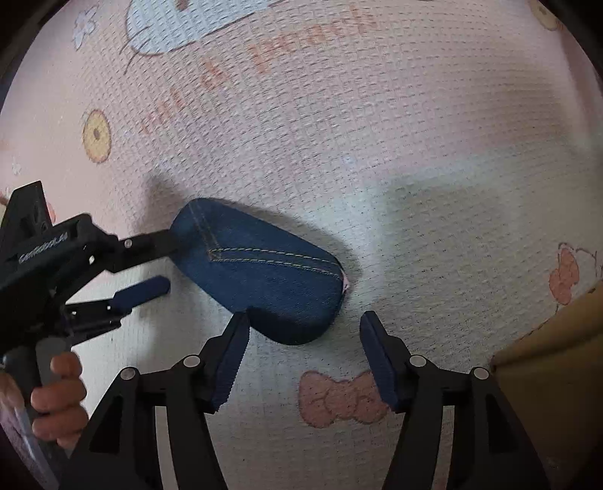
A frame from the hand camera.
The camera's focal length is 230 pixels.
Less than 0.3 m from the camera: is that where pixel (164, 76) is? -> yes
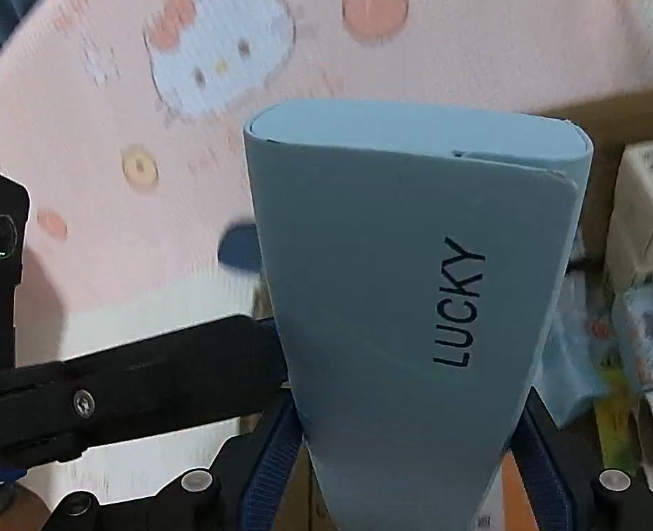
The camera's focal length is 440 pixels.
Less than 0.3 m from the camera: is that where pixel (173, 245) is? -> no
